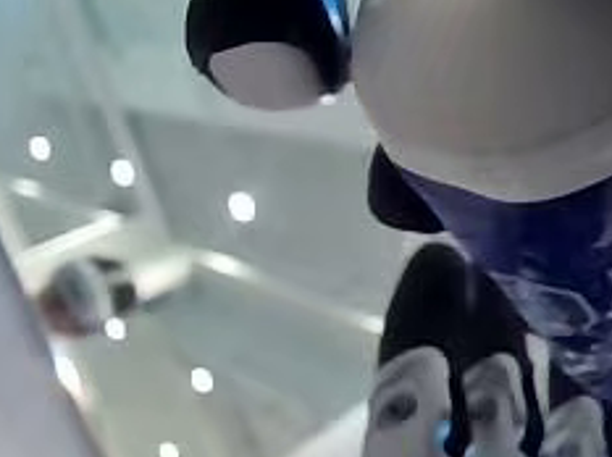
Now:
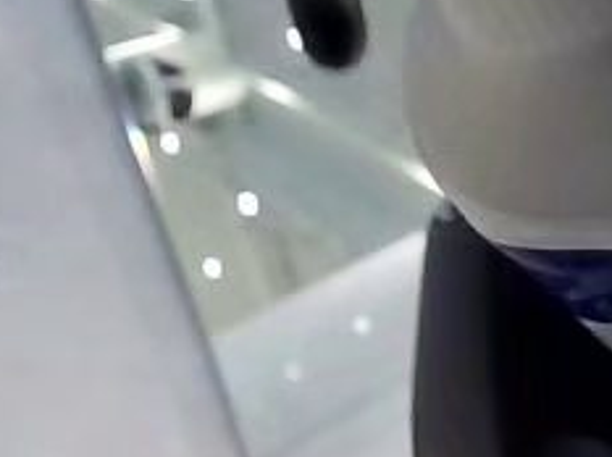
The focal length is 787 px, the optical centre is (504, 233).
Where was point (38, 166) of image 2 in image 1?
out of view
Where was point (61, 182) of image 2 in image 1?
out of view
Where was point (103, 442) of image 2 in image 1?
out of view
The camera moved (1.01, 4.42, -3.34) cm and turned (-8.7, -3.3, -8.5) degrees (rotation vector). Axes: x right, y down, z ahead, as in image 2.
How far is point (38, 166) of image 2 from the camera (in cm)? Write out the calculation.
Same point in image 1: out of view, so can't triangulate
Depth by eye: about 53.2 cm
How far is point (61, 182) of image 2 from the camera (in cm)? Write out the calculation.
Same point in image 1: out of view, so can't triangulate
Depth by eye: about 54.5 cm
